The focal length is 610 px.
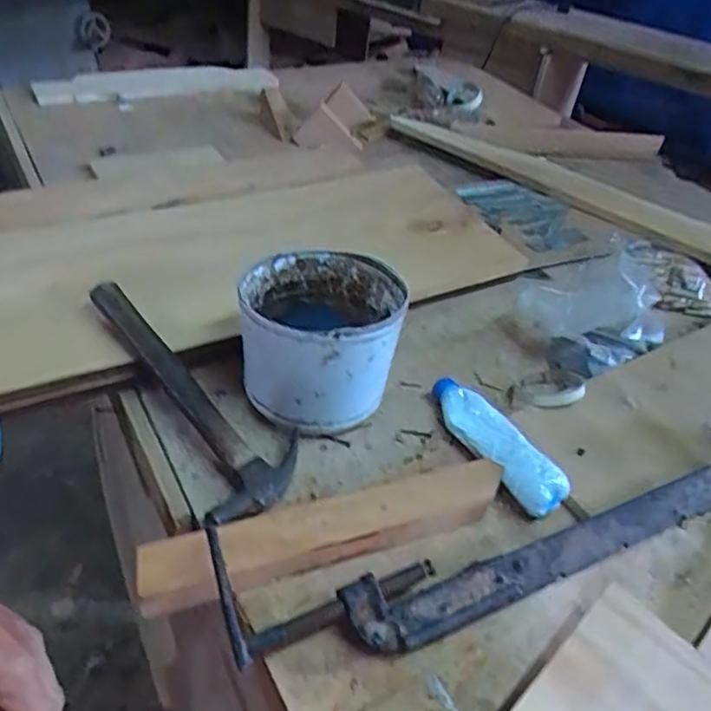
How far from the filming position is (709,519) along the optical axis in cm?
65.0

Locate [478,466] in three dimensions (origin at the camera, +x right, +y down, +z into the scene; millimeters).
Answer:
(127, 114, 626)

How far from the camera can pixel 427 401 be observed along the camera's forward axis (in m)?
0.739

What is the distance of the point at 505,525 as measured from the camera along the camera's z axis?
60.6 cm

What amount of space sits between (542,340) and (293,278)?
347mm

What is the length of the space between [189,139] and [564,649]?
1.130 m

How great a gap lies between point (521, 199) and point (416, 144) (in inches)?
11.13

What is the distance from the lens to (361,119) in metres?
1.388

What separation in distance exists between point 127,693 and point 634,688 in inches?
42.53

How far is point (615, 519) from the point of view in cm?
60.2

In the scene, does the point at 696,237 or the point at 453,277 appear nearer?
the point at 453,277

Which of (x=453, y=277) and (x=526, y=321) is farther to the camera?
(x=453, y=277)

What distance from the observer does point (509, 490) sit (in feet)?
2.047

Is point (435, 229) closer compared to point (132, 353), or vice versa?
point (132, 353)

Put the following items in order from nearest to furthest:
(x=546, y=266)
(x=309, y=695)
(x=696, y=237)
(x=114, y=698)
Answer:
(x=309, y=695) < (x=546, y=266) < (x=696, y=237) < (x=114, y=698)

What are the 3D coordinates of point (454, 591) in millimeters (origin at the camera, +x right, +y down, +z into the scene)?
(84, 201, 516)

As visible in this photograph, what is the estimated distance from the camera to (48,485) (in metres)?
1.462

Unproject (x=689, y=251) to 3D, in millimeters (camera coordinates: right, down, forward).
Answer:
(556, -174, 1010)

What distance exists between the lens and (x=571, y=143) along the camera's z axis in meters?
1.345

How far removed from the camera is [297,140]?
124.8 centimetres

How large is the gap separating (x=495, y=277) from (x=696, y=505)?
435 mm

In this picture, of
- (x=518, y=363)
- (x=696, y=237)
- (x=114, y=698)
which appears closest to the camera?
(x=518, y=363)

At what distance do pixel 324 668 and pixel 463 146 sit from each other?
104.4 cm
